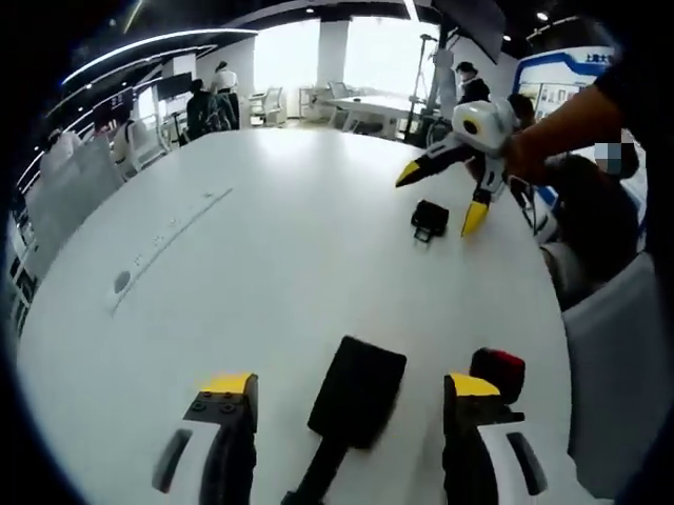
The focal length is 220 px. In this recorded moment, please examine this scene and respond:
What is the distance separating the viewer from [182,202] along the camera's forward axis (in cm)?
32.0

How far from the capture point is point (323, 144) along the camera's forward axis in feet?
1.724

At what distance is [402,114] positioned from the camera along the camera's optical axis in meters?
1.471

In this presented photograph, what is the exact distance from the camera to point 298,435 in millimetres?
128

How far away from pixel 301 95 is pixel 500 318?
17.541 feet

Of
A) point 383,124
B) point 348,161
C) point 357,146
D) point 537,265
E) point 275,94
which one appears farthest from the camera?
point 275,94

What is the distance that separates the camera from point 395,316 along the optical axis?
0.202m

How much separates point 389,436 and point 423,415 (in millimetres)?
32

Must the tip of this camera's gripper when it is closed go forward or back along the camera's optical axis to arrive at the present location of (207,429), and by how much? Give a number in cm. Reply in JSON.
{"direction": "back", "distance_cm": 6.6}

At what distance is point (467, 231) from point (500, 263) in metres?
0.073

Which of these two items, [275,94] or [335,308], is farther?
[275,94]

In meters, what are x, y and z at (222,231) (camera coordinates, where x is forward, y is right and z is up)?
(0.267, -0.171, 0.052)

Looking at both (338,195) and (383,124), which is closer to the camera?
(338,195)

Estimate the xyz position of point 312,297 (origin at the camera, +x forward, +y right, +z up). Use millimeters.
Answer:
(210, -34, -26)

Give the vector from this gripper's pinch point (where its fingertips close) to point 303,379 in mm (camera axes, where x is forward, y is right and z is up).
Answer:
(43, -38, -28)

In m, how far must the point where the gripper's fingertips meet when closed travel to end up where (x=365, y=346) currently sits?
0.035

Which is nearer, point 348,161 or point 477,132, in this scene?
point 477,132

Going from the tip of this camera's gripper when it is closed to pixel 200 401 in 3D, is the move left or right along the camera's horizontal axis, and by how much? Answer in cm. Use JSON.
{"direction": "left", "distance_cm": 6.4}

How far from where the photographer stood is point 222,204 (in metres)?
0.312

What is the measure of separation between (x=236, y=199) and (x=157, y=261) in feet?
0.535

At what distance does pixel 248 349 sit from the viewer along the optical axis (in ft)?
0.554

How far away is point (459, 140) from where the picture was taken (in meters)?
0.253

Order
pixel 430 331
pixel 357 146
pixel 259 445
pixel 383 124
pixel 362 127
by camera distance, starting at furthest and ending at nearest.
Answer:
pixel 383 124, pixel 362 127, pixel 357 146, pixel 430 331, pixel 259 445

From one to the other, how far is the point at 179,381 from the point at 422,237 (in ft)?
1.046

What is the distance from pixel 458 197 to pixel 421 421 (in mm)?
389

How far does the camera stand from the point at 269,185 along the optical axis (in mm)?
352

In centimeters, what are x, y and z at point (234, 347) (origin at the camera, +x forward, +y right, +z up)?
(16.8, -9.9, -6.8)
